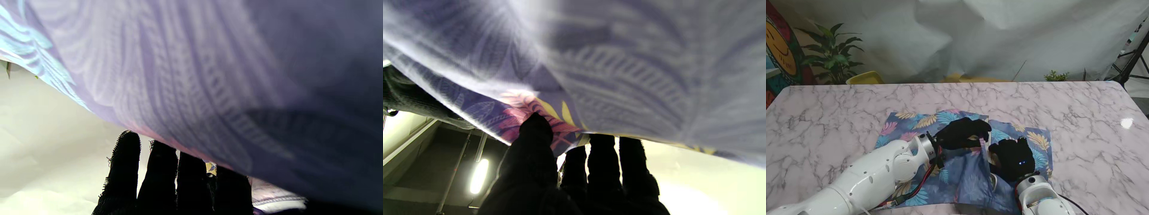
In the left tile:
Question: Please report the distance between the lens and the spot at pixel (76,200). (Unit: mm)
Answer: The camera sees the spot at pixel (76,200) at a depth of 571mm.

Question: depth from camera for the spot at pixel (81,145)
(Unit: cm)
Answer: The depth of the spot at pixel (81,145) is 58.2cm.

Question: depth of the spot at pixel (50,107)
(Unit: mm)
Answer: The camera is separated from the spot at pixel (50,107) by 557mm.

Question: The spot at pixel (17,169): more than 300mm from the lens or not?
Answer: Yep.

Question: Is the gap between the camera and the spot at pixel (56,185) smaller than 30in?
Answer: Yep.

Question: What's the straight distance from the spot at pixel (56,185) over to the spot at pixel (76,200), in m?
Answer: Between the spot at pixel (56,185) and the spot at pixel (76,200), the distance is 0.088m.

